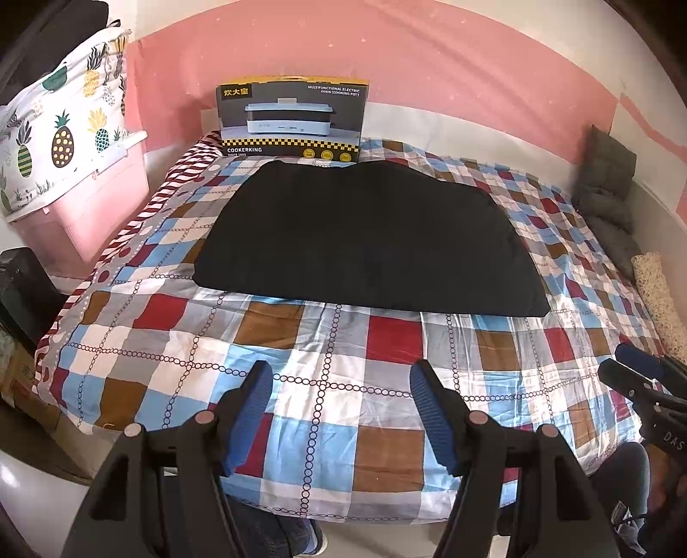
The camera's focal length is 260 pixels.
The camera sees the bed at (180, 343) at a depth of 272 mm.
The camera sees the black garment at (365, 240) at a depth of 347 mm.
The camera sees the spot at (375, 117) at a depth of 753 mm.
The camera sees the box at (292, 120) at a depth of 606 mm.
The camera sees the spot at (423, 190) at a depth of 414 mm.
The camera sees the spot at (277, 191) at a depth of 404 mm.
